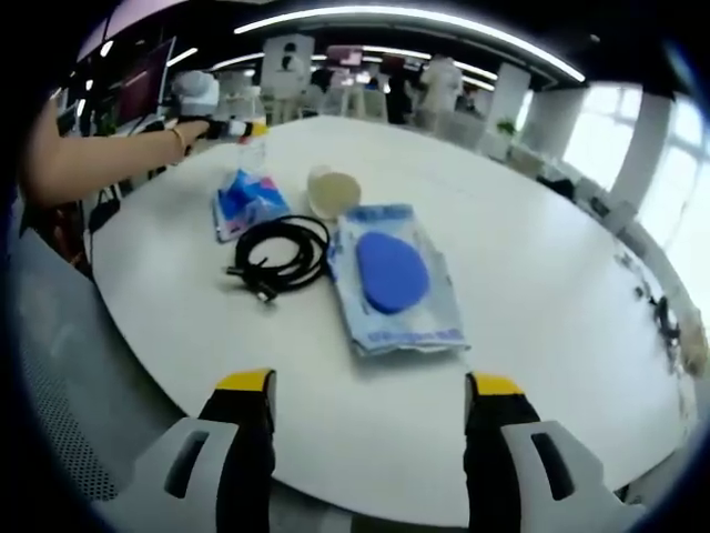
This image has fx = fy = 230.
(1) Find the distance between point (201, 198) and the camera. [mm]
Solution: 326 millimetres
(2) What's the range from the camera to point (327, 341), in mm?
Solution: 192 millimetres
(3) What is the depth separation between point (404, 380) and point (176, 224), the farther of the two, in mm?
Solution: 93 millimetres
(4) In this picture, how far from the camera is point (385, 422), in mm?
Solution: 149 millimetres
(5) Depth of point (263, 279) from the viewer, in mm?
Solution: 211 millimetres
